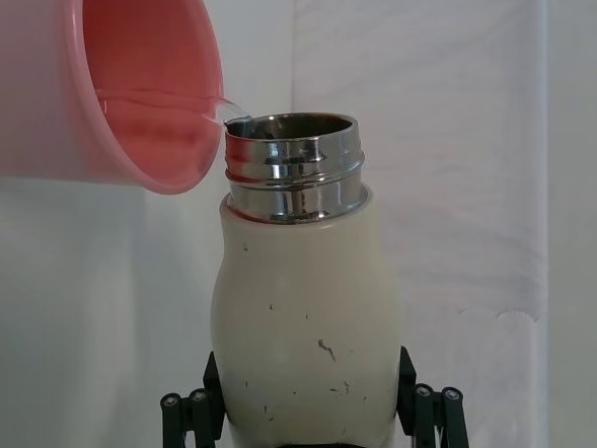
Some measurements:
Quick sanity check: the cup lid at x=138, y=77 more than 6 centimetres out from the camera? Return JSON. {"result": true}
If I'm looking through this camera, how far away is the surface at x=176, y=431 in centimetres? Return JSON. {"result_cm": 13.5}
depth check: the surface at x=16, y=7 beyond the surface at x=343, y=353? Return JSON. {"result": false}
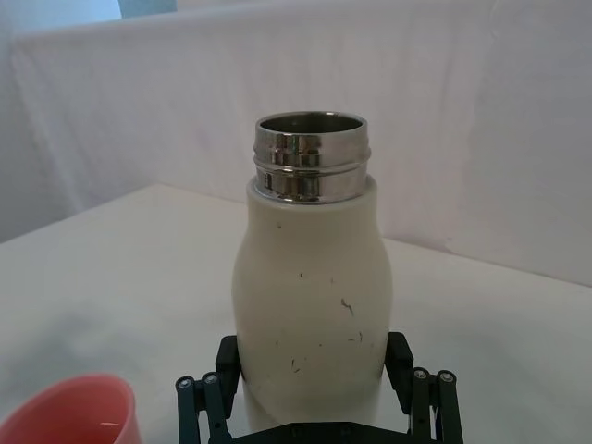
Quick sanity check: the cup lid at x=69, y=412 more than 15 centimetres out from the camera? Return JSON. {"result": true}
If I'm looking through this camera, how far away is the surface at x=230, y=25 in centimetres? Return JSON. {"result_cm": 48.5}
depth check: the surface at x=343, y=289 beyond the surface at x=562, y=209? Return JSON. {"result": false}
